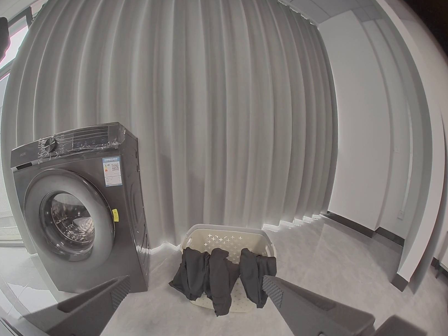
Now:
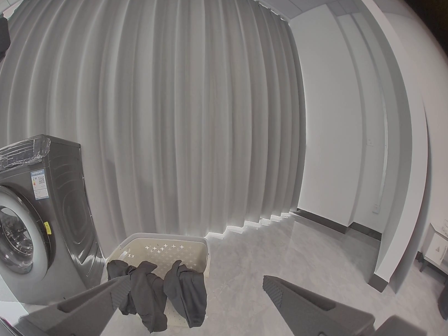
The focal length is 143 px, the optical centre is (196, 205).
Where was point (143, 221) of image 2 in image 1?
[190, 215]
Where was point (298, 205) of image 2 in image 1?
[328, 208]
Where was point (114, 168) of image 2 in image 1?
[170, 163]
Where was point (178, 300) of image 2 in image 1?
[254, 281]
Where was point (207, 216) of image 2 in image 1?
[248, 214]
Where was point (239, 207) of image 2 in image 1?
[276, 207]
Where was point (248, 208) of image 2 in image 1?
[285, 208]
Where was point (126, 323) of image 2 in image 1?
[182, 310]
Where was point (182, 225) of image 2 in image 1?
[226, 221]
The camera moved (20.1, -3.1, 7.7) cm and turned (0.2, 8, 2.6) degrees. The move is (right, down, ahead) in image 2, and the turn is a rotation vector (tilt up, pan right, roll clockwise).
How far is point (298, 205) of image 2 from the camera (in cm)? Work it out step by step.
Same point in image 1: (328, 208)
Lens distortion: too large to triangulate
Depth by eye ≈ 173.6 cm
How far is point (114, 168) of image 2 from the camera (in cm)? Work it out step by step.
Same point in image 1: (170, 163)
Lens distortion: too large to triangulate
Depth by eye ≈ 81.5 cm
